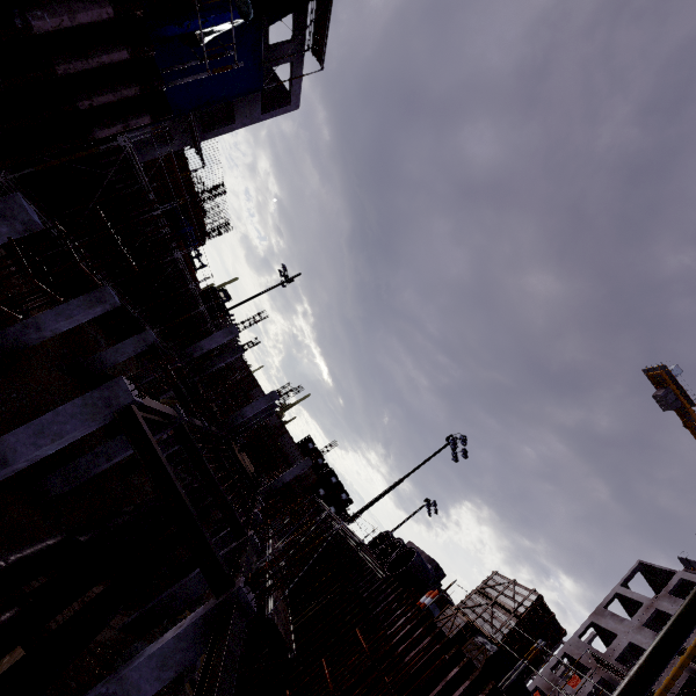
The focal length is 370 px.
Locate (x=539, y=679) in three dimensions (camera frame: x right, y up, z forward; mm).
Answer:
(17232, -29797, 32974)

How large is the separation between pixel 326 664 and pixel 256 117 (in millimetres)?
27869

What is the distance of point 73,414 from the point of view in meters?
7.61

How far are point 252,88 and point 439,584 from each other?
1150 inches

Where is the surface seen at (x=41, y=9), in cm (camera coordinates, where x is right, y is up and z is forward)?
(-339, 373, 415)

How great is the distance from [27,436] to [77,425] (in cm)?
87

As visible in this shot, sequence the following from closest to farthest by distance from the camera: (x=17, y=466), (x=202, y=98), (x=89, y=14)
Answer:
(x=89, y=14), (x=17, y=466), (x=202, y=98)

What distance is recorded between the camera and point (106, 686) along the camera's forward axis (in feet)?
21.8

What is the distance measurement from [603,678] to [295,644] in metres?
32.4

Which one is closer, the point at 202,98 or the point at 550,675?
the point at 202,98

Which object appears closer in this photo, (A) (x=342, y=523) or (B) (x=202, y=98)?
(A) (x=342, y=523)

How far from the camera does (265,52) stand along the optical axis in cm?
2060

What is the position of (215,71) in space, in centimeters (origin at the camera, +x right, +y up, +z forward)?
(-218, 452, 613)

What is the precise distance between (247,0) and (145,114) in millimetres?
2405

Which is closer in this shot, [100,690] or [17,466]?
[100,690]

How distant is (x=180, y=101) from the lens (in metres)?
18.3

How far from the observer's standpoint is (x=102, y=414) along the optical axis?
304 inches

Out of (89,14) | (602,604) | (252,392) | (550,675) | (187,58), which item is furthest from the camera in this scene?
(252,392)

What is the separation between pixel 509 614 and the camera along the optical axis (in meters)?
10.1

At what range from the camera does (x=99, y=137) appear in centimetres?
567

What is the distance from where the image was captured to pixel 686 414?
5049cm

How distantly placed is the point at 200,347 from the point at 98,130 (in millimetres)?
18671

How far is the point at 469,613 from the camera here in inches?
435
